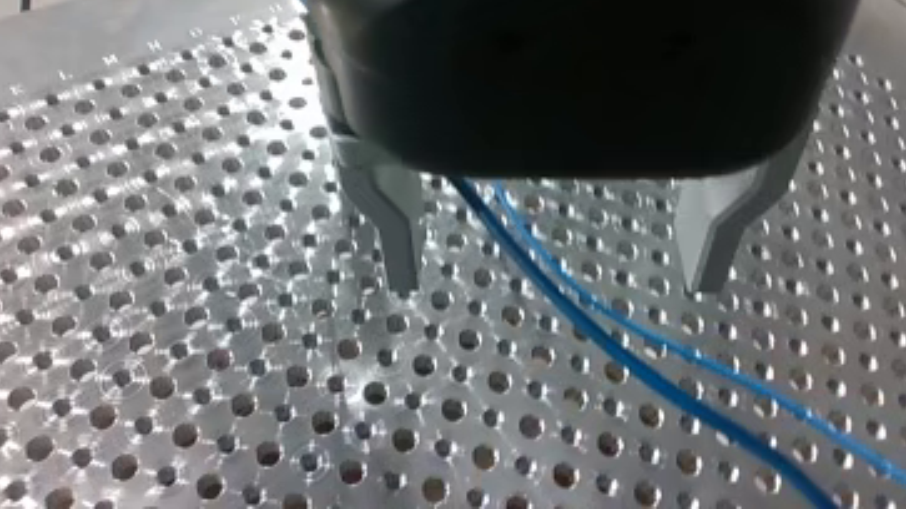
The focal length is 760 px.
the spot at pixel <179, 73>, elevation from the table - 0.000m
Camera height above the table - 0.258m
